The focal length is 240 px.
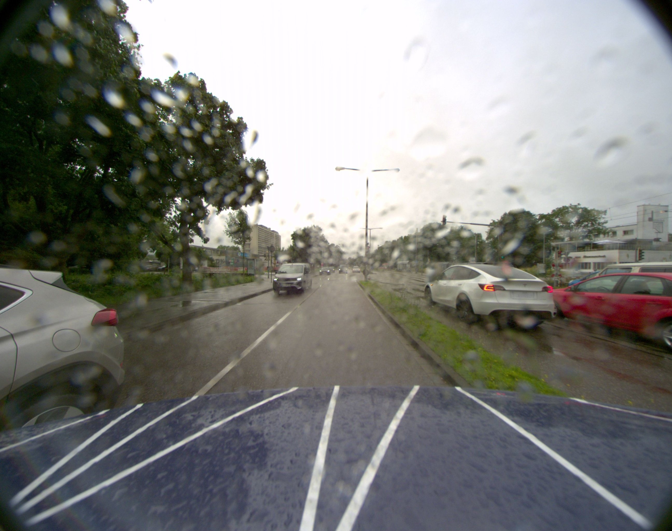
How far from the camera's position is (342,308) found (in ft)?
30.0

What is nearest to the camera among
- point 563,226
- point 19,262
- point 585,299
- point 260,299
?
point 585,299

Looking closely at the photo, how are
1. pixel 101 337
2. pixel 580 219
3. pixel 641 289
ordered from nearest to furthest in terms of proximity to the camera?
pixel 101 337, pixel 641 289, pixel 580 219

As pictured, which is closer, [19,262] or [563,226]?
[19,262]

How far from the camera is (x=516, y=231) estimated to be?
215 feet

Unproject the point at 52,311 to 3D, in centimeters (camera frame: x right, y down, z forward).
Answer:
(-221, 33, 183)

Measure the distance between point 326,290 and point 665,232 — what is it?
98092 millimetres

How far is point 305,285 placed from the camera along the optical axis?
46.2 feet

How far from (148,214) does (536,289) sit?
1462 cm

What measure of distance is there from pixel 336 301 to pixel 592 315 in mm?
8498

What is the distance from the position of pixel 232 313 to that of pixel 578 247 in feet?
266

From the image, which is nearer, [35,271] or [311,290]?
[311,290]

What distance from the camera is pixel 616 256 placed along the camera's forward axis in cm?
4647

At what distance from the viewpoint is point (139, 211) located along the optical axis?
10.2 meters

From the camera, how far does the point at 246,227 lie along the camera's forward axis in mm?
21057

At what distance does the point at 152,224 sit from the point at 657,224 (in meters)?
105

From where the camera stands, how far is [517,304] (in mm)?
5134

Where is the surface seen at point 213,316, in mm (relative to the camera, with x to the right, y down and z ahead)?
(-4383, 1717, 8360)

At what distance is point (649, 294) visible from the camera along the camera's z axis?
472cm

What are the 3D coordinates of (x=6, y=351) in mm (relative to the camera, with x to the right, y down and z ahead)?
(-2088, 525, 1489)

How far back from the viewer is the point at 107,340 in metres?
2.08

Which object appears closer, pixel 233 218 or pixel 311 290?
pixel 311 290

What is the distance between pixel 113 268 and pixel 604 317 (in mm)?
38902
